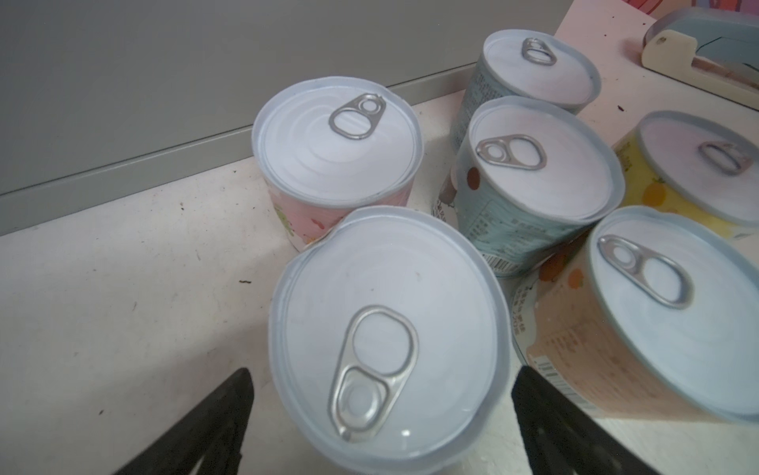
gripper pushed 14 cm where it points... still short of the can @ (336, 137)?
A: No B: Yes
A
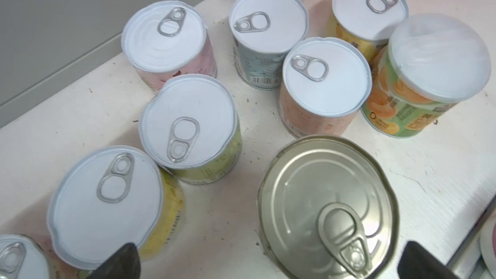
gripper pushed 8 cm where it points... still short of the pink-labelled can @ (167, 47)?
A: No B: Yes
B
